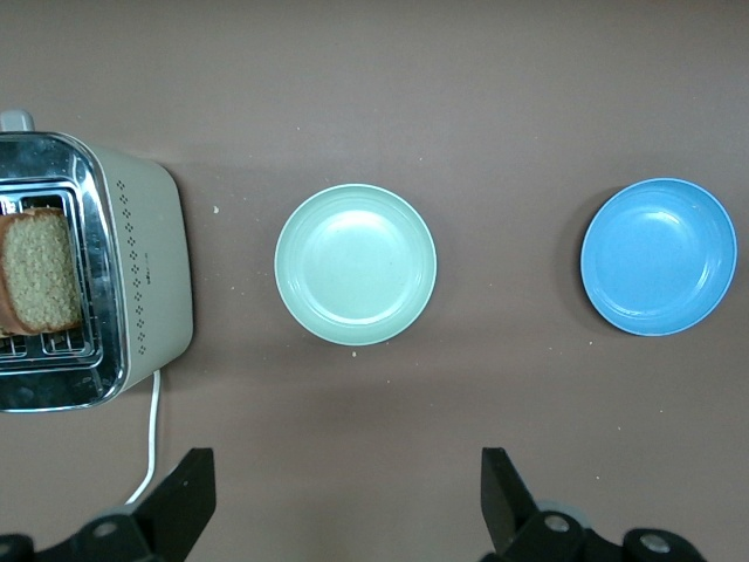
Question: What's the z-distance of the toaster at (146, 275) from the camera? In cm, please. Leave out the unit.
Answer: 44.9

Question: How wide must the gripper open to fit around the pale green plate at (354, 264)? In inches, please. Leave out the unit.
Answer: 7.8

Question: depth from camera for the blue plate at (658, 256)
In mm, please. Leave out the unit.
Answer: 571

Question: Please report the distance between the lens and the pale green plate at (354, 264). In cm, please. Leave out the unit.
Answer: 57.0

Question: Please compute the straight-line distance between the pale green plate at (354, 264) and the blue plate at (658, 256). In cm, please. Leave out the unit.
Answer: 38.6

